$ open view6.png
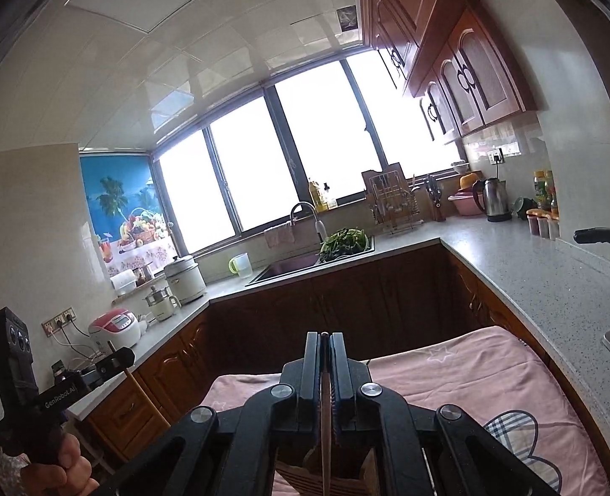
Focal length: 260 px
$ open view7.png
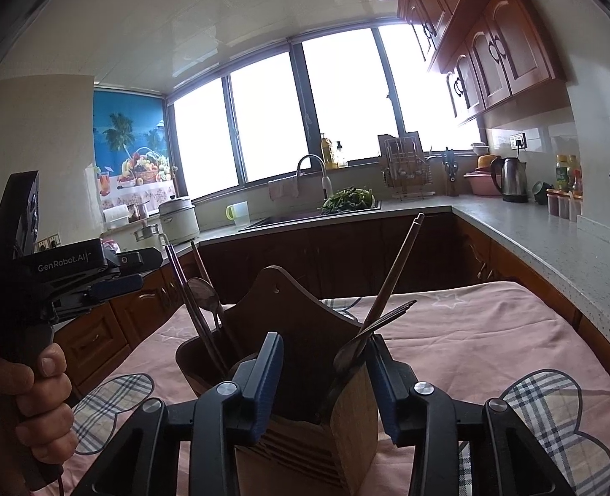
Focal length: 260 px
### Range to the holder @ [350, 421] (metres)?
0.12 meters or so.

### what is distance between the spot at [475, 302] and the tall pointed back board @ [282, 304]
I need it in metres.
Roughly 0.37 meters.

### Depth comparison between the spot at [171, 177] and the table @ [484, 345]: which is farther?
The spot at [171, 177] is more distant.

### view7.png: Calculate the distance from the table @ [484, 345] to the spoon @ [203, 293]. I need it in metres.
Close to 0.35 meters.

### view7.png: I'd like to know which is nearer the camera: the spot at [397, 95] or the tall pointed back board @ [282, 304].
The tall pointed back board @ [282, 304], it seems.

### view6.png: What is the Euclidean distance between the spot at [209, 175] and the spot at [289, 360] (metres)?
Best guess: 1.72 meters.

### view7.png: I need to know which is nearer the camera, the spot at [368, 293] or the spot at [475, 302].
The spot at [475, 302] is nearer.

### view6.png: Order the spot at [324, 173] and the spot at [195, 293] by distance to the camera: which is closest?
The closer one is the spot at [195, 293].

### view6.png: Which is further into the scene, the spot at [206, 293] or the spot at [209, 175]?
Farther: the spot at [209, 175]

